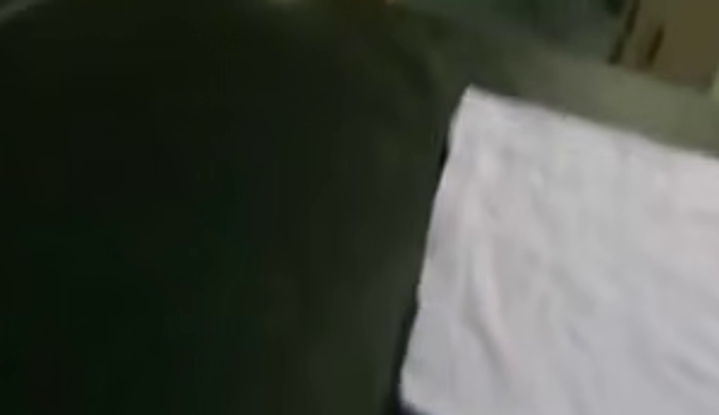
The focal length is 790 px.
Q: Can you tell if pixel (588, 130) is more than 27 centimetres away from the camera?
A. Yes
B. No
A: A.
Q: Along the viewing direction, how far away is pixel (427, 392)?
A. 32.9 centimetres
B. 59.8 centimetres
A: A.
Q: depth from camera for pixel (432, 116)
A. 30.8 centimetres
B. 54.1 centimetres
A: B.
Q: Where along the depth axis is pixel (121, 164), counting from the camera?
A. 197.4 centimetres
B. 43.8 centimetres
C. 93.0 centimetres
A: B.
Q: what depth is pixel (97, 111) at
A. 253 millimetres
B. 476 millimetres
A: B.
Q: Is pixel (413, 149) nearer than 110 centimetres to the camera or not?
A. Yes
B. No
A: A.
